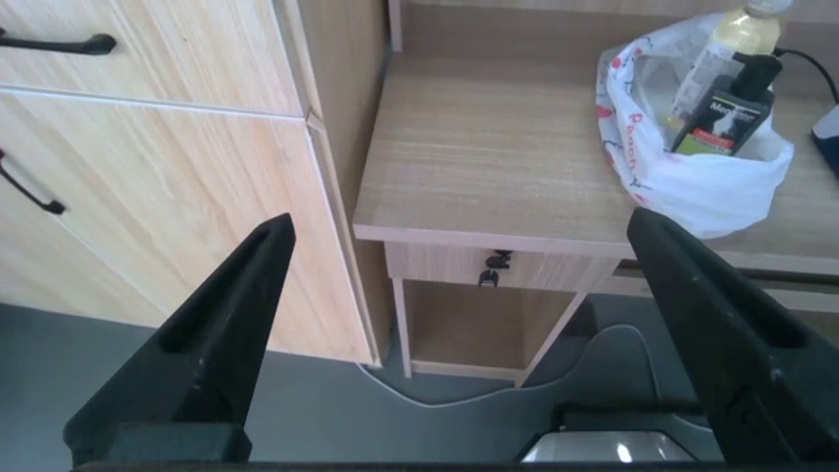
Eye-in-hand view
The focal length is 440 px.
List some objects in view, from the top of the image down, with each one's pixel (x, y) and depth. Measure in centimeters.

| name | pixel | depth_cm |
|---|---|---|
| clear plastic bottle | [755, 28] | 45.2 |
| wooden cabinet | [230, 54] | 36.6 |
| black bottle | [733, 109] | 46.5 |
| white plastic bag | [709, 196] | 42.8 |
| wooden cabinet | [163, 196] | 56.0 |
| wooden cabinet | [42, 265] | 85.9 |

